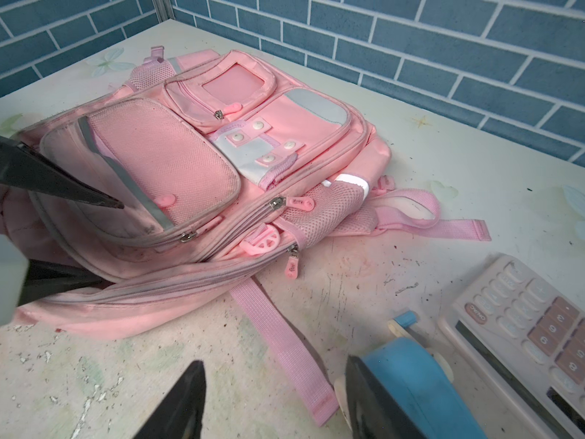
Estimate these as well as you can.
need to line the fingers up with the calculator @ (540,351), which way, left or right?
Right

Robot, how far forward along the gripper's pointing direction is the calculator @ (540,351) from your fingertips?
Approx. 7.5 cm

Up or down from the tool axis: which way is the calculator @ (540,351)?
Down

